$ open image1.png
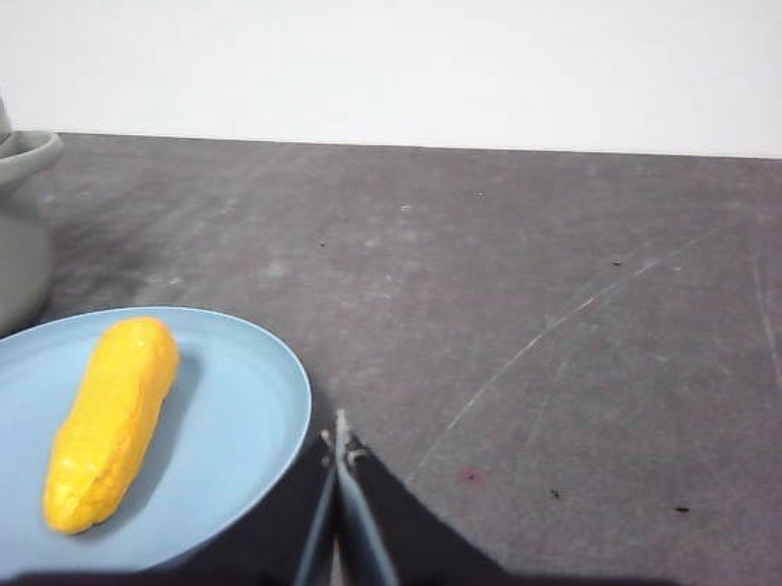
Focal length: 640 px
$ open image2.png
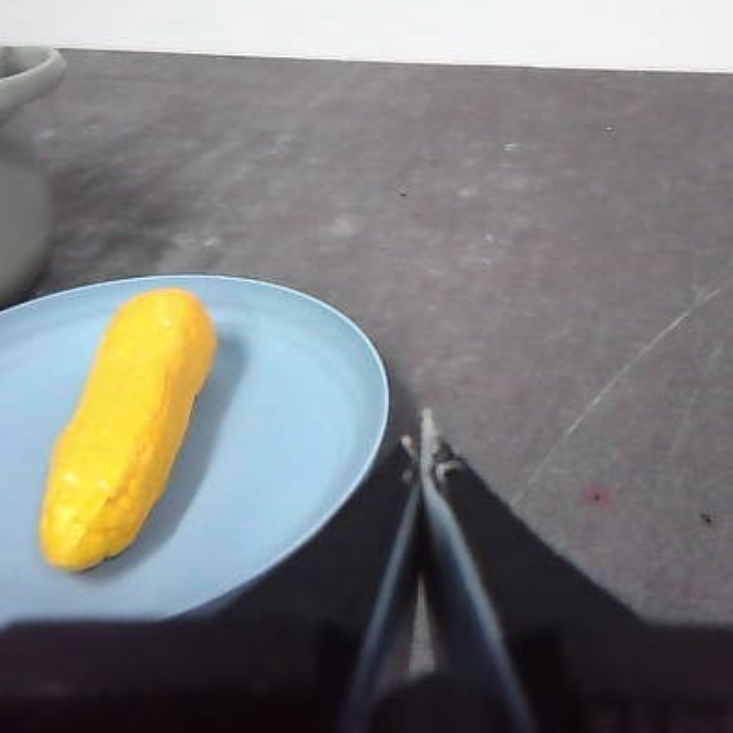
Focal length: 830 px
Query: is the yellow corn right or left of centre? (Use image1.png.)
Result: left
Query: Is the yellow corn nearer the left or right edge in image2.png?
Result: left
